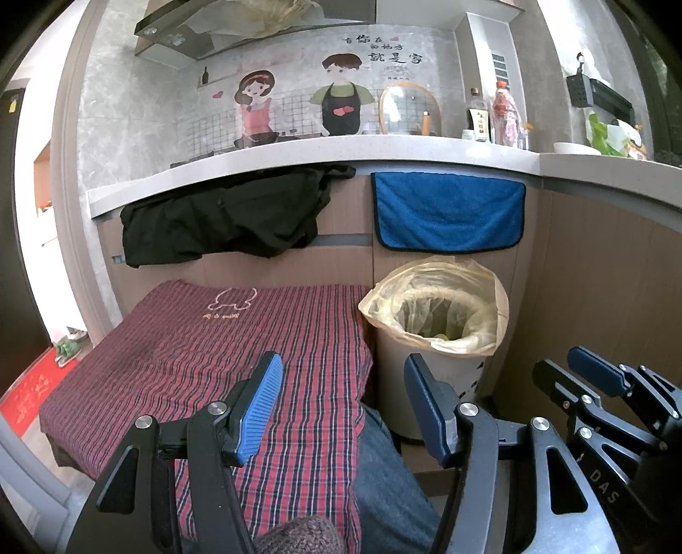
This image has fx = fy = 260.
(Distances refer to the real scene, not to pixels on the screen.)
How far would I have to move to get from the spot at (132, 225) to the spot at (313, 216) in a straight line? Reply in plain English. The distance is about 0.549 m.
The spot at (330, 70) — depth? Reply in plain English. About 0.838 m.
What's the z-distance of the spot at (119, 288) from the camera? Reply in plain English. 0.704 m, roughly.
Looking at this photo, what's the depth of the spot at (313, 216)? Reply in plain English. It's about 0.528 m away.
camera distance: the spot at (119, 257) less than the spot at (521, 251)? no
